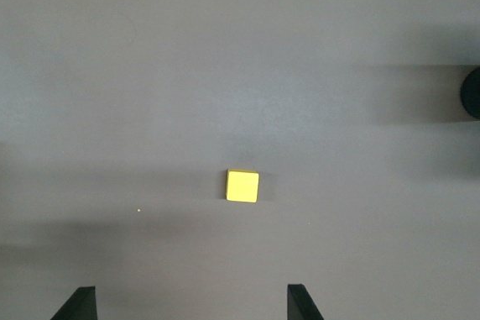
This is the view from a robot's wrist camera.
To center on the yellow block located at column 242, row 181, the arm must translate right.
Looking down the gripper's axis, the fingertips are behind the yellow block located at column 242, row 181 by 15 inches.
